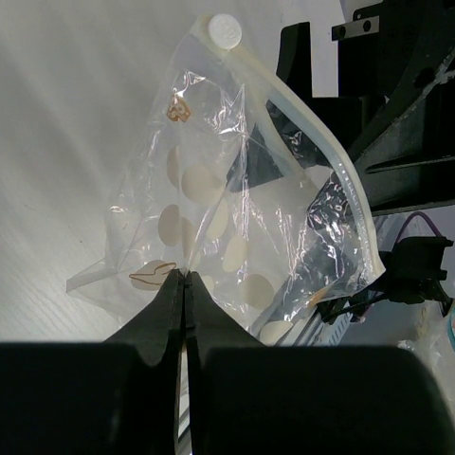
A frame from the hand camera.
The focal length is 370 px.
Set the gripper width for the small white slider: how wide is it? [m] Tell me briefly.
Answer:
About 0.016 metres, judging by the image.
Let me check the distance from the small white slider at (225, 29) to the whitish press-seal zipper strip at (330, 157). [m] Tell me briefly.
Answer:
Just about 0.076 metres.
